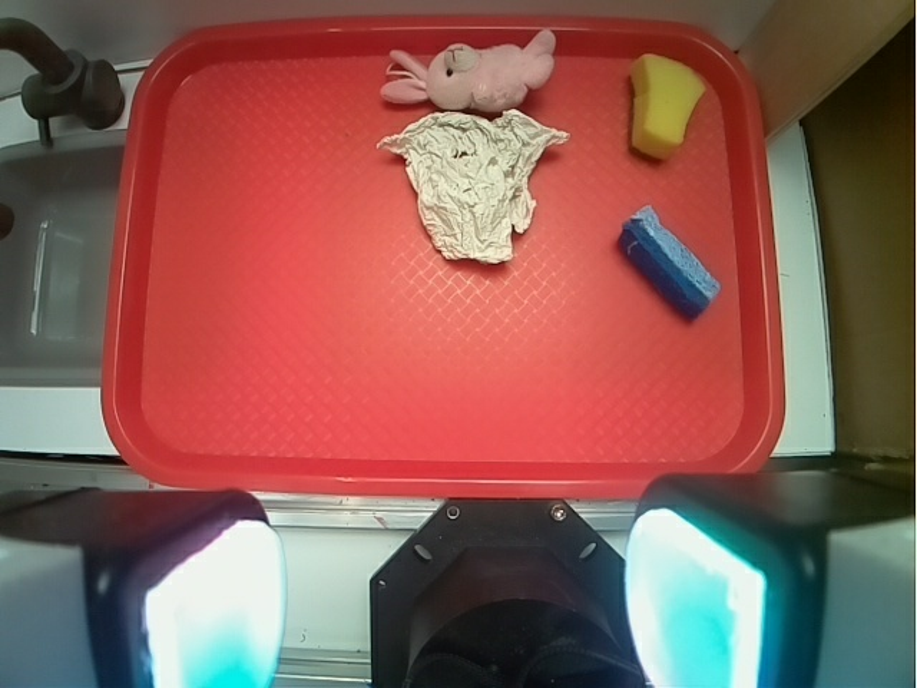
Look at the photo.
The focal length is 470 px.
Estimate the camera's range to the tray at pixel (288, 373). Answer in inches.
11.6in
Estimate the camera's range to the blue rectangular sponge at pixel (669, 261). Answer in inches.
10.8in
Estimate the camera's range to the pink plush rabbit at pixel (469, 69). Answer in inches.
11.5in
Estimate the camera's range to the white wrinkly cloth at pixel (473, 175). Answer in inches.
11.5in
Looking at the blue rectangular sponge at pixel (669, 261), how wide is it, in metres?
0.030m
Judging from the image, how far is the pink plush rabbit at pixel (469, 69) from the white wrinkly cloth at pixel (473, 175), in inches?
2.7in
